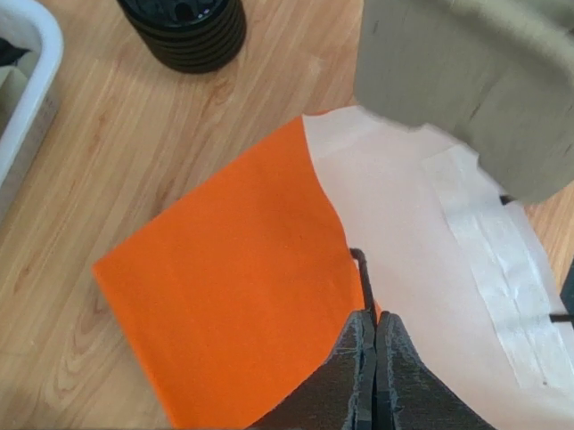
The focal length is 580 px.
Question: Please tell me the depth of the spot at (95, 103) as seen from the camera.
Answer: 54.9 cm

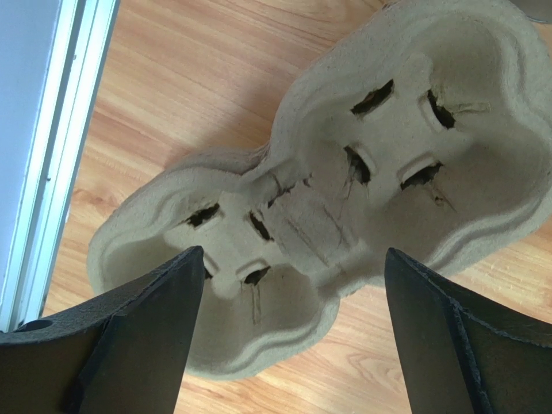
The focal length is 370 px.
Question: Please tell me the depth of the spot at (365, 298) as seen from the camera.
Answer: 25.5 cm

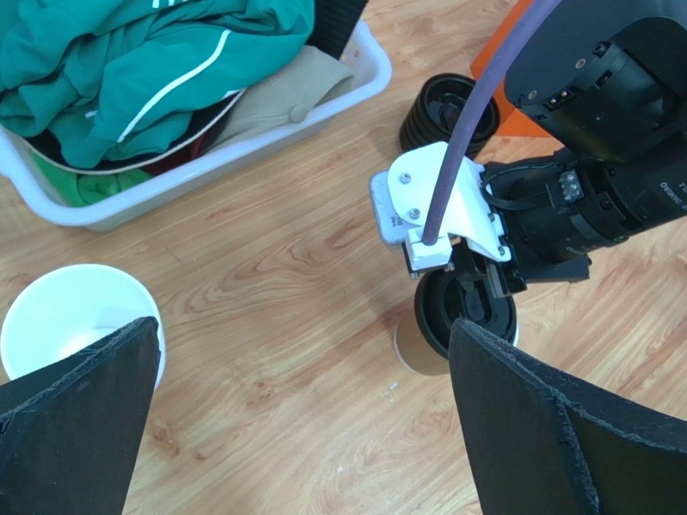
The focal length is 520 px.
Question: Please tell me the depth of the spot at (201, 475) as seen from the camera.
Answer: 40.6 cm

